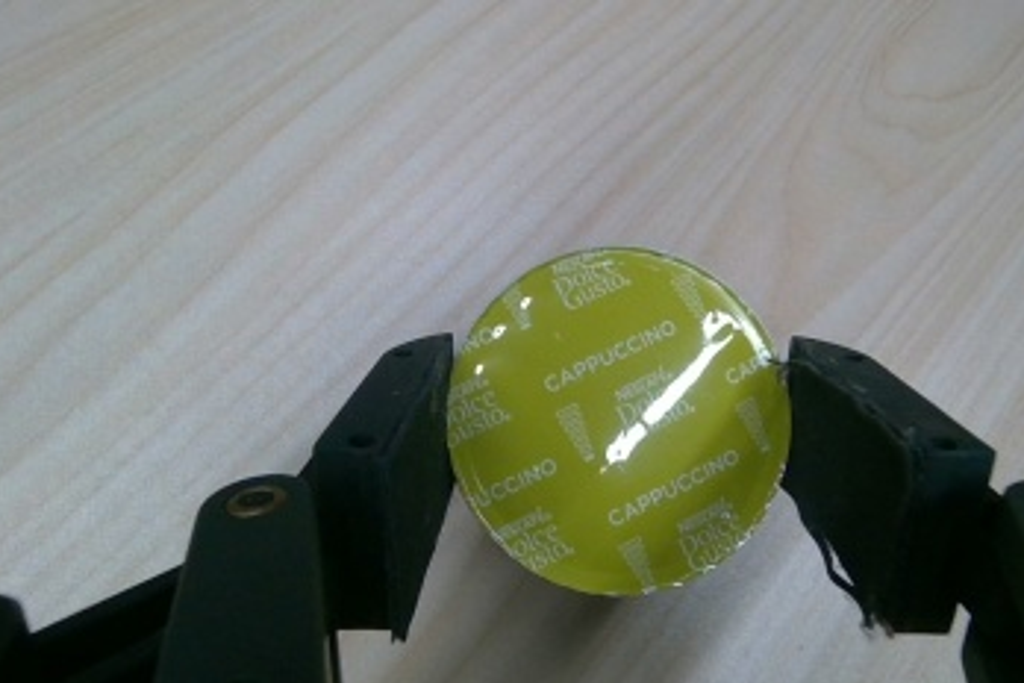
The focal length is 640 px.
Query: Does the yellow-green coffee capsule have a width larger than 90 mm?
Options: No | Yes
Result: No
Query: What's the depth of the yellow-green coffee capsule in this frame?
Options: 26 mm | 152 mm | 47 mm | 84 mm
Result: 84 mm
